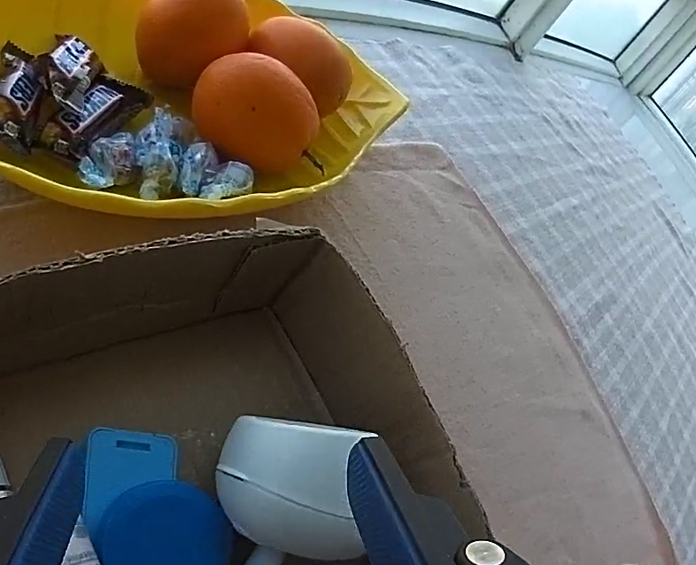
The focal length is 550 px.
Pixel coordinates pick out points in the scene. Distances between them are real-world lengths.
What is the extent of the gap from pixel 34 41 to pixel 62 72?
0.06 m

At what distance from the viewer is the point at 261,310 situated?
0.27 metres

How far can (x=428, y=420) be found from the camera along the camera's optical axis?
0.696 feet

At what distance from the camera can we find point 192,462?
0.20 meters

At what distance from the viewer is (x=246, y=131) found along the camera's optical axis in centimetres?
27.4

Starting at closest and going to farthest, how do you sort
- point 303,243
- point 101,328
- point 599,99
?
point 101,328 < point 303,243 < point 599,99

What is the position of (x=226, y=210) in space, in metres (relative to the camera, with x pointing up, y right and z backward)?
(0.032, -0.052, -0.230)

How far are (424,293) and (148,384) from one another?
0.19 meters

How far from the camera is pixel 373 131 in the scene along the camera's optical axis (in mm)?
354

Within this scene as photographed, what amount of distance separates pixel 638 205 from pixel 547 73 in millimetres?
273

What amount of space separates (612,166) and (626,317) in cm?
34.3

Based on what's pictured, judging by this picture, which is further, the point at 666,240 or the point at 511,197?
the point at 666,240

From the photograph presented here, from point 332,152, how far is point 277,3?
0.426 feet

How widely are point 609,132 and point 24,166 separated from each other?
917 mm

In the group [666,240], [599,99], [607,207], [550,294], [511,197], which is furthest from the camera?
[599,99]

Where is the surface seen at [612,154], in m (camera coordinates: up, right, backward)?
(0.201, 0.433, -0.786)

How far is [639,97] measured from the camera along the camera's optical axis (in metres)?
1.30

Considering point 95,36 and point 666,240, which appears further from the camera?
point 666,240

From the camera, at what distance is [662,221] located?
76.6cm

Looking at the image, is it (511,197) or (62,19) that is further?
(511,197)

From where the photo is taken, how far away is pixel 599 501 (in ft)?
1.12

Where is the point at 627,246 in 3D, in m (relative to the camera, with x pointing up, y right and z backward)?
(0.046, 0.348, -0.607)

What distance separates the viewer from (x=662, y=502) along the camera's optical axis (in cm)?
39.5
